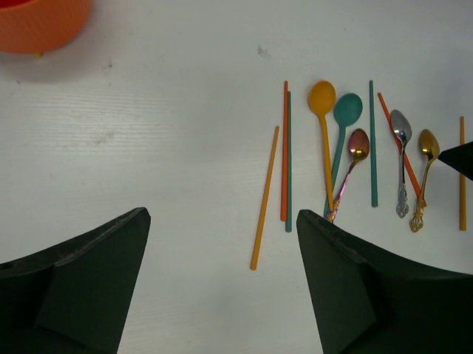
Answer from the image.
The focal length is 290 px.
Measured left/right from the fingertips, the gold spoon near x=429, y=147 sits 0.301 m to the right.
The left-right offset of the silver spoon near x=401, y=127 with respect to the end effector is 0.252 m to the right.
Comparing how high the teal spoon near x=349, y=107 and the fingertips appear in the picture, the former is higher.
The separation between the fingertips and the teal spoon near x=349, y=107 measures 0.319 m.
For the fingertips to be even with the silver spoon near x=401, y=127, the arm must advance 0.250 m.
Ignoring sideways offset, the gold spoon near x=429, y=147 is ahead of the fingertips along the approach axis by 0.235 m.
